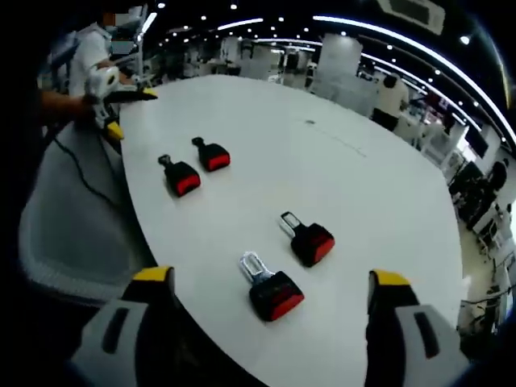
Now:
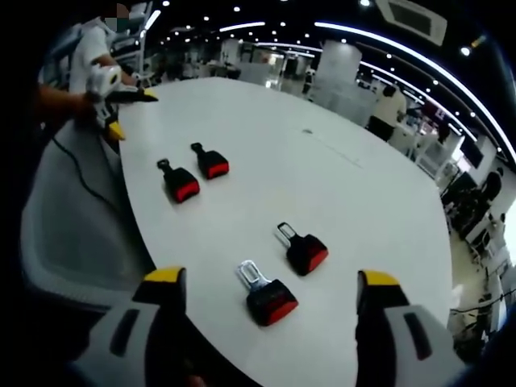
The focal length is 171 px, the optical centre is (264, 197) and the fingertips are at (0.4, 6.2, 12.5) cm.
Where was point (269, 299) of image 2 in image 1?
[273, 293]
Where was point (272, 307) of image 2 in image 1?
[276, 301]
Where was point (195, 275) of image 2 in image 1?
[194, 269]
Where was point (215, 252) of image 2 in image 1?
[216, 245]
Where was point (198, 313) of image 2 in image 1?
[199, 308]
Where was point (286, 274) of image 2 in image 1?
[291, 265]
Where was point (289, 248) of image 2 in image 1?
[294, 238]
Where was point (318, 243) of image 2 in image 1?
[324, 233]
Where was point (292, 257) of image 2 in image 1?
[297, 248]
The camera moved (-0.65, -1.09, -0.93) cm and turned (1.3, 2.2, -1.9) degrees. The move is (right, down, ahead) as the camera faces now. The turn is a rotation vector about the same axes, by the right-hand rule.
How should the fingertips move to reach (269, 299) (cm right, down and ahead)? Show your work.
In image 1: (273, 293)
Lens distortion: too large to triangulate
Depth ≈ 17.3 cm
Right of the camera ≈ 0.6 cm
Down from the camera ≈ 12.0 cm
Offset = (right, down, depth) − fingertips = (0.6, 12.0, 17.3) − (0.4, 6.2, 12.5) = (0.2, 5.8, 4.8) cm
Between the fingers? no
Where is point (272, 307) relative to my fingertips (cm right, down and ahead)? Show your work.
In image 1: (276, 301)
Lens distortion: too large to triangulate
Depth ≈ 16.6 cm
Right of the camera ≈ 0.9 cm
Down from the camera ≈ 12.7 cm
Offset = (right, down, depth) − fingertips = (0.9, 12.7, 16.6) − (0.4, 6.2, 12.5) = (0.5, 6.5, 4.1) cm
Between the fingers? no
